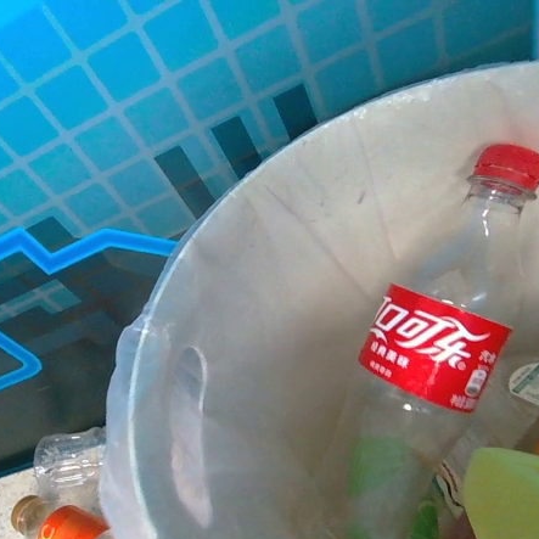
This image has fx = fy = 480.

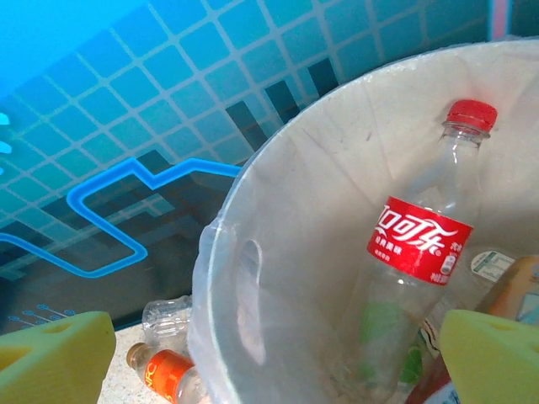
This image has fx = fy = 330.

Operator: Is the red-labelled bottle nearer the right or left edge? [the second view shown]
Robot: Right
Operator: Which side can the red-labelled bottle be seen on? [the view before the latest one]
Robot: Right
